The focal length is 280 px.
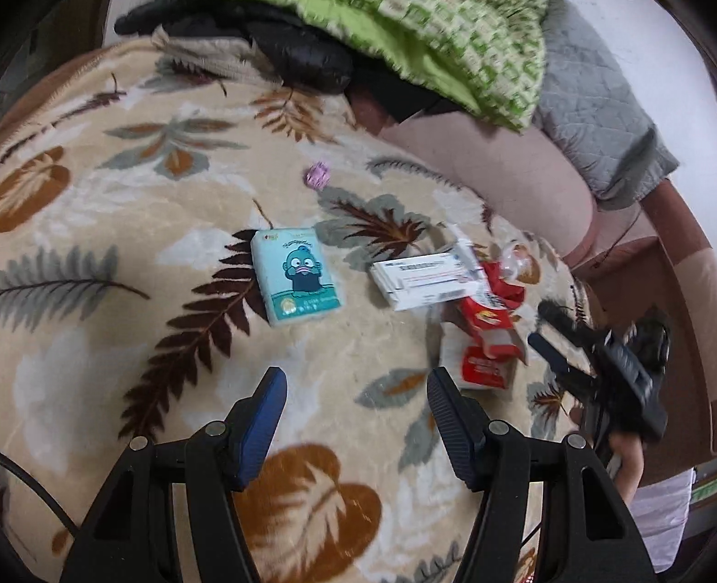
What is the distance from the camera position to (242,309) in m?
0.193

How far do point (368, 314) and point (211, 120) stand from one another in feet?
0.969

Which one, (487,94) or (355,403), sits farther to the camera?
(487,94)

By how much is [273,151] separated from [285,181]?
0.177 ft

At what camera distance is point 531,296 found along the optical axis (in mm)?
436

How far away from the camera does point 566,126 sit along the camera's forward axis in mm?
450

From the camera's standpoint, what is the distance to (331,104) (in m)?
0.392

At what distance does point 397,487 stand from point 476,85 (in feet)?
1.843

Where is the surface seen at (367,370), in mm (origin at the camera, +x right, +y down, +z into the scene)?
(7, 64, 224)

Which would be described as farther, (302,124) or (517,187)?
(517,187)

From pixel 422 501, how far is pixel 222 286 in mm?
241

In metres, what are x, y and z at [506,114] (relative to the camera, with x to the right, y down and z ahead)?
(0.262, -0.315, 0.375)

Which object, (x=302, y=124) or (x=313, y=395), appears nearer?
(x=313, y=395)

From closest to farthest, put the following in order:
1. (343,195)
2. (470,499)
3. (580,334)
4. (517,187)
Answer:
1. (580,334)
2. (470,499)
3. (343,195)
4. (517,187)

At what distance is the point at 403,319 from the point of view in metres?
0.264

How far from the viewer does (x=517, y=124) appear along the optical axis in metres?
0.381

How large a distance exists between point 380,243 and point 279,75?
0.997 ft

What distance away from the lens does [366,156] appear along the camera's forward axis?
377mm

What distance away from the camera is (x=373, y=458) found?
0.189 metres

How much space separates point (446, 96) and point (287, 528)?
0.593 metres

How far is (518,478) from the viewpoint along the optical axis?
0.171 feet

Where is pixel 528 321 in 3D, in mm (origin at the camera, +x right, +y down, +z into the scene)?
(278, 48, 396)

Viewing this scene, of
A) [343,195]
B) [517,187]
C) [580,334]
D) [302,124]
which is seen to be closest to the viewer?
[580,334]
